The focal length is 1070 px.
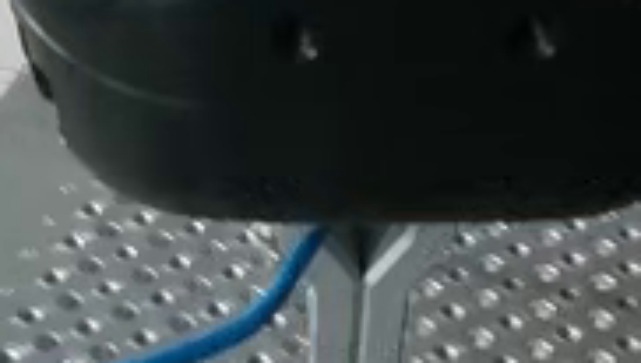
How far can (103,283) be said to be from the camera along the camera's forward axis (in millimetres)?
375

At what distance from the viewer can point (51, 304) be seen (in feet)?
1.195

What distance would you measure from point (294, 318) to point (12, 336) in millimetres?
96

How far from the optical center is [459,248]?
15.89 inches

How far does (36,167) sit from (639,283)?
23.4 centimetres

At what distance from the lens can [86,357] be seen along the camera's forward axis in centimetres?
34.6

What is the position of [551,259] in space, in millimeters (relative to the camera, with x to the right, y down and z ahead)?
(86, 29, 401)

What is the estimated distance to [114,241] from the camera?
0.392m

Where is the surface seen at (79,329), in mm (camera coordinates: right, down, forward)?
(-82, 50, 358)

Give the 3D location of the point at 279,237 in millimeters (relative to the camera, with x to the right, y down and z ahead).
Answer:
(-15, 21, 400)

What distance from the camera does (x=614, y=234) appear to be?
0.415 meters

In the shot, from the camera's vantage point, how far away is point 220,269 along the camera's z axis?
0.384m

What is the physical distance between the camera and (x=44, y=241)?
1.276 feet

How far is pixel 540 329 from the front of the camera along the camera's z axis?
1.220 feet
